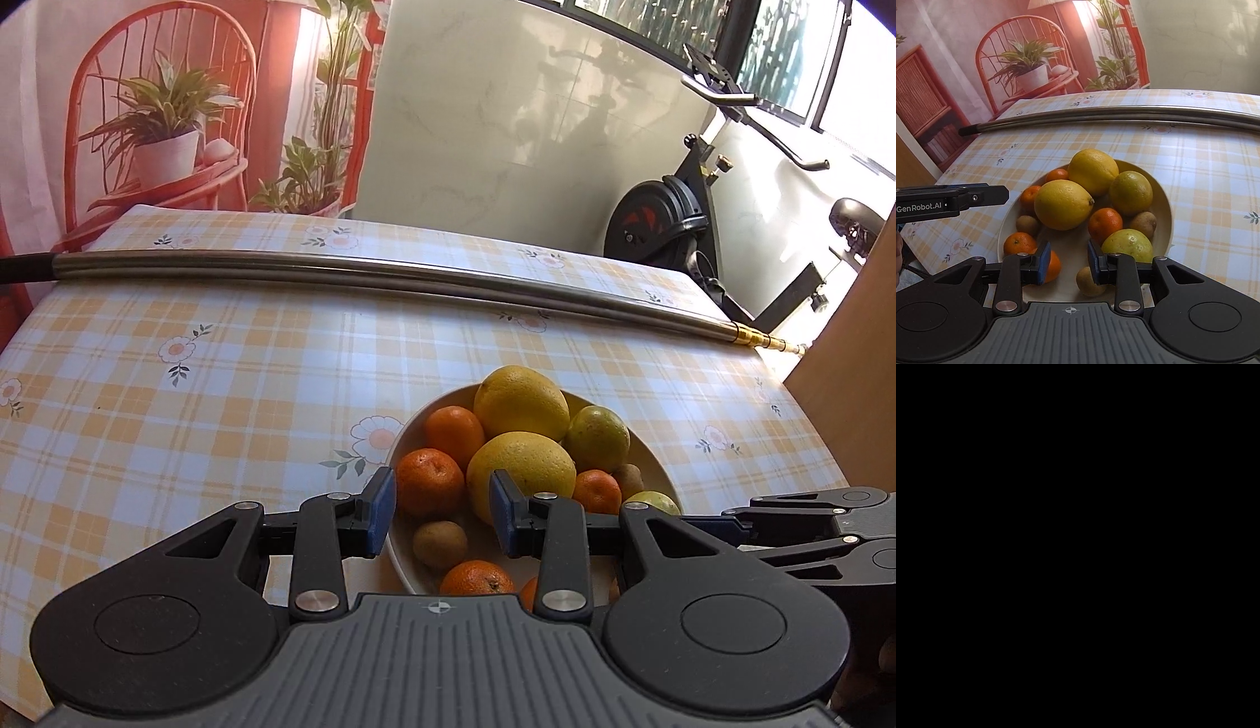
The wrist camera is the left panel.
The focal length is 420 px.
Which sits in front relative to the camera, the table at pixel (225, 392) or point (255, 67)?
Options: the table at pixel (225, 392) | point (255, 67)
the table at pixel (225, 392)
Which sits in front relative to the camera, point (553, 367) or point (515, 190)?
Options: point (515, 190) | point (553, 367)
point (553, 367)
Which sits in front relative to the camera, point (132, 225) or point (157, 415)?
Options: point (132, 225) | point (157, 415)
point (157, 415)
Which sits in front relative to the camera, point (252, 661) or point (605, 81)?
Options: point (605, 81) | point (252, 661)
point (252, 661)
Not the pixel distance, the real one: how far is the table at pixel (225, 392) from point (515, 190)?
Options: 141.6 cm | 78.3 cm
141.6 cm
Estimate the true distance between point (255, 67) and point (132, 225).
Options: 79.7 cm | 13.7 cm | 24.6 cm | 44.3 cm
44.3 cm
